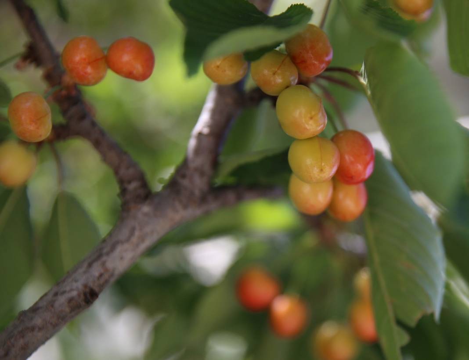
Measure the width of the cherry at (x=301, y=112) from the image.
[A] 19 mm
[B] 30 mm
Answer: [A]
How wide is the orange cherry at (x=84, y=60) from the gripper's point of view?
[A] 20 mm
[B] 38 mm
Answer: [A]
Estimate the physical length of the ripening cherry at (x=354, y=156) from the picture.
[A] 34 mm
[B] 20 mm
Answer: [B]
